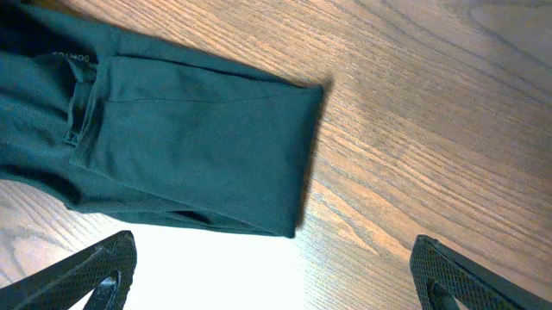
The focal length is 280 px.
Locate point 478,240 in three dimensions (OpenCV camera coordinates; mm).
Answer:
(189, 80, 256)

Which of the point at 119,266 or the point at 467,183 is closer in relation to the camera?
the point at 119,266

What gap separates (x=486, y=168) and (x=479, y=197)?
0.028 m

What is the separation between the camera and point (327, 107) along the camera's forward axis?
282mm

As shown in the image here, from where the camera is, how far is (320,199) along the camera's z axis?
281 mm

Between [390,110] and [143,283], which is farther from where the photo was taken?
[143,283]

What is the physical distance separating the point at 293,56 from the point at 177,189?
7.19 inches

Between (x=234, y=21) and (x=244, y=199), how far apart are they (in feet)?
0.622

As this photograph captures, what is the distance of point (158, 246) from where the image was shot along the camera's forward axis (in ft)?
1.014

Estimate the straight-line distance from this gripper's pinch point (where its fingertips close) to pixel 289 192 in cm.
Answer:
17.5

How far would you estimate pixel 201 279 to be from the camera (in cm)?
30.0

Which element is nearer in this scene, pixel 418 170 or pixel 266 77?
pixel 418 170

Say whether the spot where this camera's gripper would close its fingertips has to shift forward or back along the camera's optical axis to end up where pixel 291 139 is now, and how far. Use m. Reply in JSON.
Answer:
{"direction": "forward", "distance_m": 0.180}

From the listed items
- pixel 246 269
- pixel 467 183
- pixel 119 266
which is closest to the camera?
pixel 119 266

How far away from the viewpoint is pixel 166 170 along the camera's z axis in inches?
11.39

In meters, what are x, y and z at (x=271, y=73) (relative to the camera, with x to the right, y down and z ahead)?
(-0.002, -0.084, 0.293)

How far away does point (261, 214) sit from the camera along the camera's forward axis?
0.270 meters

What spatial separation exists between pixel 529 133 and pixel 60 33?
498mm

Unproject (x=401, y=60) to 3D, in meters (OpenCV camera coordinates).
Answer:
(0.125, -0.091, 0.271)

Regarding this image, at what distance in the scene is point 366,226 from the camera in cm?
27.3

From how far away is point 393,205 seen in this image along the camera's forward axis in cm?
26.9

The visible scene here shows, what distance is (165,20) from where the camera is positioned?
1.032 feet

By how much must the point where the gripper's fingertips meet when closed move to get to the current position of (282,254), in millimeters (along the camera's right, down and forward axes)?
(9, 68, 191)

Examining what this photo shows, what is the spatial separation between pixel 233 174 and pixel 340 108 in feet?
0.412

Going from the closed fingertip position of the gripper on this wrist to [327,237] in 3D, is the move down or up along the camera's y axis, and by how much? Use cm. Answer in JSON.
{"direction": "down", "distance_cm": 4.9}

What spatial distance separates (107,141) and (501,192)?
1.296 feet

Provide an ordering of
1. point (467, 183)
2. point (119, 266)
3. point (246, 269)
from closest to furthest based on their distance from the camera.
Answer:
point (119, 266), point (467, 183), point (246, 269)
